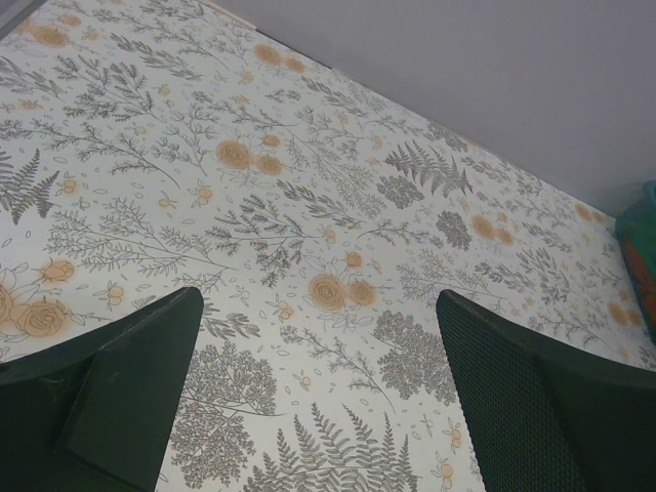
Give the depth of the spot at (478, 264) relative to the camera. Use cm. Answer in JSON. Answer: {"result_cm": 52}
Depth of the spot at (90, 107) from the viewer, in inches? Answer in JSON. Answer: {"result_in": 15}
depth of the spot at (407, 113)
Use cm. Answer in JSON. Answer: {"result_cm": 63}
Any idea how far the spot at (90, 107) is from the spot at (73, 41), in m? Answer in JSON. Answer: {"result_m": 0.09}
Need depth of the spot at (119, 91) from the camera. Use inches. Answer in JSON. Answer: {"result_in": 16}
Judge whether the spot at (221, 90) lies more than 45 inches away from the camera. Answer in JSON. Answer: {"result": false}
